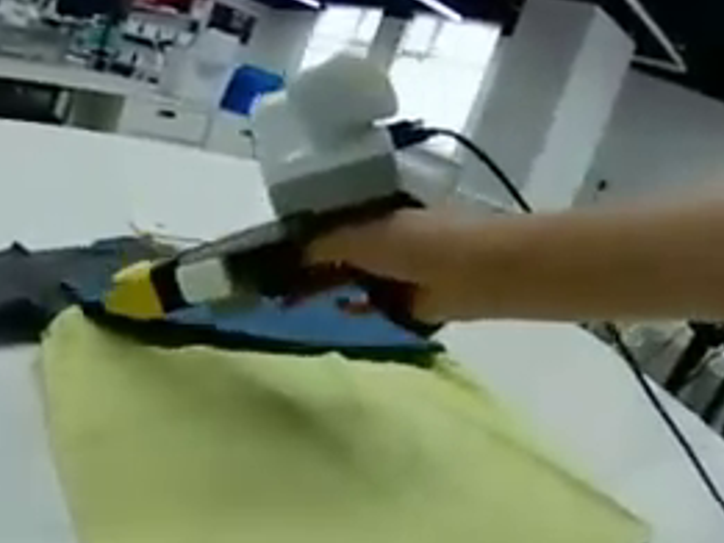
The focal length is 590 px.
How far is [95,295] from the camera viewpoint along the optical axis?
377mm

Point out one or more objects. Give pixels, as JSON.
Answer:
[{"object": "blue panel", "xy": [331, 317]}]

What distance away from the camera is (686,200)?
25.8 cm

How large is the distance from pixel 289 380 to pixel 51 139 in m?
0.731

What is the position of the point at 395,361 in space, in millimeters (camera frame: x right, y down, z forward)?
(28, 73, 476)

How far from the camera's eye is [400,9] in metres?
6.609

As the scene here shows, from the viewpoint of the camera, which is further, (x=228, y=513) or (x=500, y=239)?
(x=500, y=239)

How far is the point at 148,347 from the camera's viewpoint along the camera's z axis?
34.4 cm

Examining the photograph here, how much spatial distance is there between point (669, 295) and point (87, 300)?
13.57 inches

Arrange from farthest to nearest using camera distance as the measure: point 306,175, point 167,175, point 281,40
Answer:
point 281,40, point 167,175, point 306,175

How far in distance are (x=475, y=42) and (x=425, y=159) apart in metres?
3.641

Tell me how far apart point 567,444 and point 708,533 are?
0.164 m

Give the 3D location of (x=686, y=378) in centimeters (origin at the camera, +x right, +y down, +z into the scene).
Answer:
(66.2, 17.8, 104.5)

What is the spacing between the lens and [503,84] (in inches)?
188.47

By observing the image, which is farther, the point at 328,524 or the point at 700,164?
the point at 700,164

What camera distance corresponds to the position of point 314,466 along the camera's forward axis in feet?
0.976

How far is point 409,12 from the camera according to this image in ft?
21.531

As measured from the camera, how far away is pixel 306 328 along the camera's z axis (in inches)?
17.86
